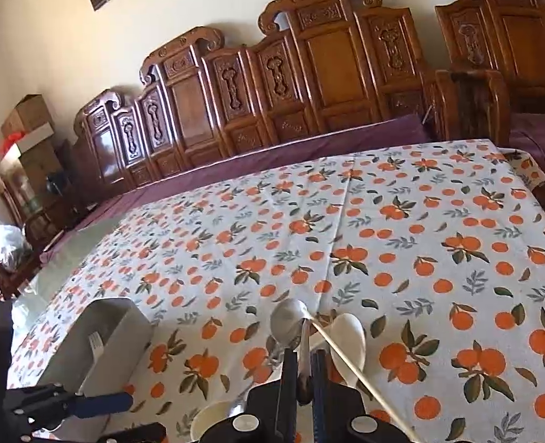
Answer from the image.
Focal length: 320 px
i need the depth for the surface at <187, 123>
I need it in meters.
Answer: 1.533 meters
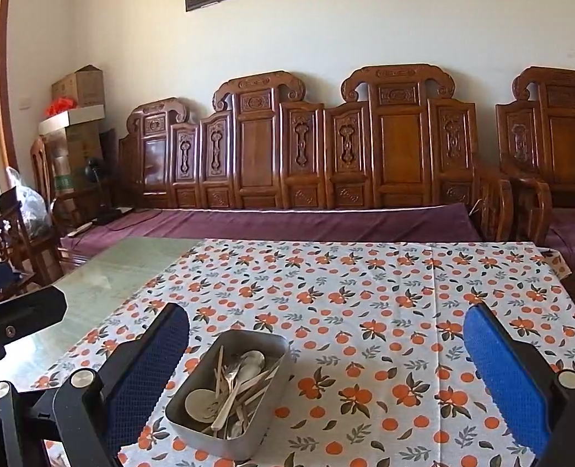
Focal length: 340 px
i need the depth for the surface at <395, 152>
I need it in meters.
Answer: 1.425 meters
